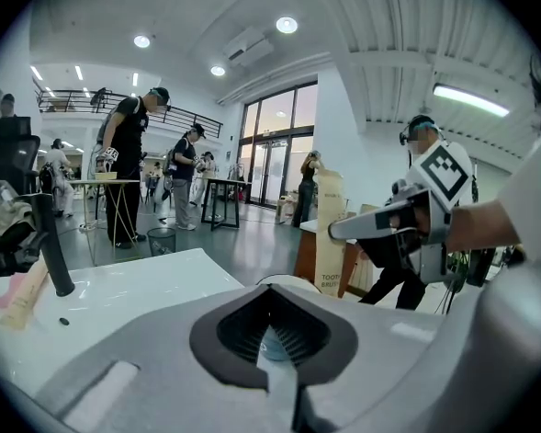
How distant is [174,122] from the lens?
4090mm

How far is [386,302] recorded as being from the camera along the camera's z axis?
1.126 metres

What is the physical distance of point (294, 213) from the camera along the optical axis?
2801 mm

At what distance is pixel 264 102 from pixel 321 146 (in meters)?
3.388

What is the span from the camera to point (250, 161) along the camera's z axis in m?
5.062

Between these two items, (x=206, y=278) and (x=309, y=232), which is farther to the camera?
(x=309, y=232)

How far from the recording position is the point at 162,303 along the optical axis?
176 millimetres

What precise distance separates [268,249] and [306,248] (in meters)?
0.757

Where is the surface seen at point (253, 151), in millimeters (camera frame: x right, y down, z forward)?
(-666, -2489, 4982)

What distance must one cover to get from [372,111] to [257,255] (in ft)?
11.110

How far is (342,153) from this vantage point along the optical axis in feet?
9.447

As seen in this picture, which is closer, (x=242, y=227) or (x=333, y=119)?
(x=242, y=227)

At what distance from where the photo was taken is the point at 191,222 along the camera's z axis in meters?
2.026

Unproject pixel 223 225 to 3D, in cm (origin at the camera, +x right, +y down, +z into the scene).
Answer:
(-74.9, 14.7, 215.5)

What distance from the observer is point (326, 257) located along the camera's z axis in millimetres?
179

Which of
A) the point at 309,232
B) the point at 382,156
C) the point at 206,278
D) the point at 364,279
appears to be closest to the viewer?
the point at 206,278

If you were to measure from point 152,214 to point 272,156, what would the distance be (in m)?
3.921

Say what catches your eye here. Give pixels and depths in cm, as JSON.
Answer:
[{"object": "pack", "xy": [329, 231], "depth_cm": 17.9}]
